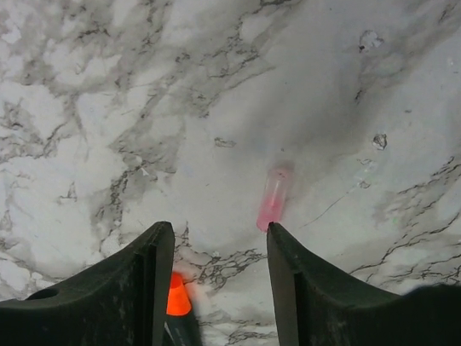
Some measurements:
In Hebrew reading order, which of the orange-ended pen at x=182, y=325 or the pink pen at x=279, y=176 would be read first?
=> the pink pen
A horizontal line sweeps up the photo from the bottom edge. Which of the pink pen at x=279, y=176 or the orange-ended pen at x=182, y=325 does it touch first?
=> the orange-ended pen
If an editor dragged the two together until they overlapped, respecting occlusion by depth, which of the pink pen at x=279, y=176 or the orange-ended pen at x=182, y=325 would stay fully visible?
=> the pink pen
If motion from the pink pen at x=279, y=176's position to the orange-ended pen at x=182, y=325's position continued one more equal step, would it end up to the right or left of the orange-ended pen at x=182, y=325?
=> left
